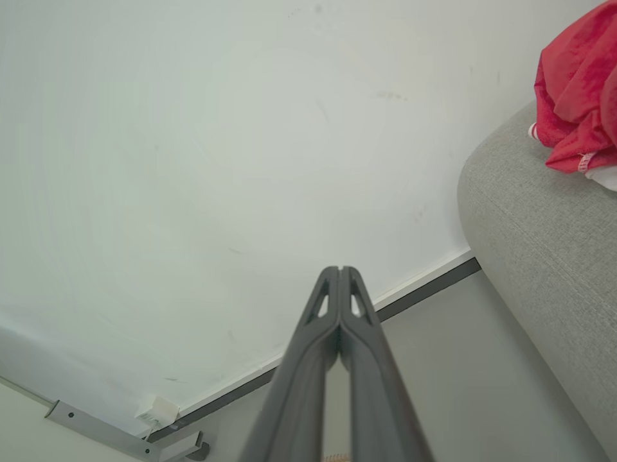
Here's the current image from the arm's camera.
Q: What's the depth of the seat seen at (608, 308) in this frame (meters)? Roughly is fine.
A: 0.18
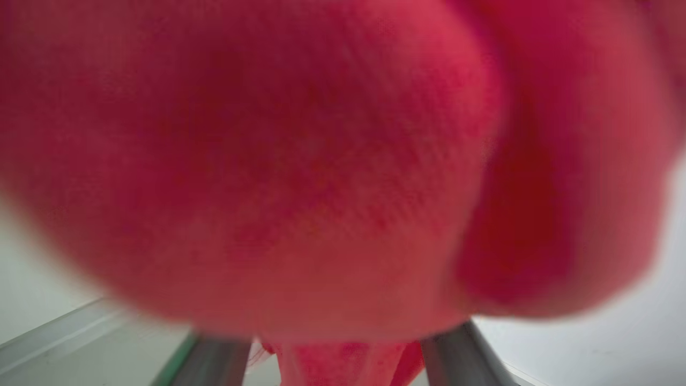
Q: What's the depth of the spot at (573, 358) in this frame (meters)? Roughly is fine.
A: 0.46
